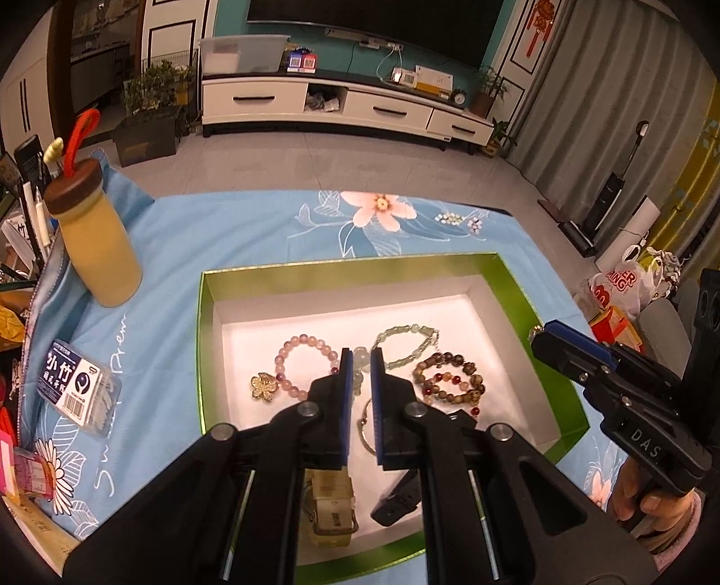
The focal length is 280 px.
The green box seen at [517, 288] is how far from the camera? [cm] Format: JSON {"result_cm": 24.0}
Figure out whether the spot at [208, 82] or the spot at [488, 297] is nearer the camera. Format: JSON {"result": "spot at [488, 297]"}
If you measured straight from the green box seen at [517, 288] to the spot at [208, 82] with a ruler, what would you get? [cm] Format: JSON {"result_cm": 163.0}
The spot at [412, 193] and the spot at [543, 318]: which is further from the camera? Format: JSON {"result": "spot at [412, 193]"}
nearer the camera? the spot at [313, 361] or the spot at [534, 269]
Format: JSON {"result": "spot at [313, 361]"}
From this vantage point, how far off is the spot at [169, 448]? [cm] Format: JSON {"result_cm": 14.5}
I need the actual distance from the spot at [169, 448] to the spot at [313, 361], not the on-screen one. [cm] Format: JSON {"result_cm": 14.5}
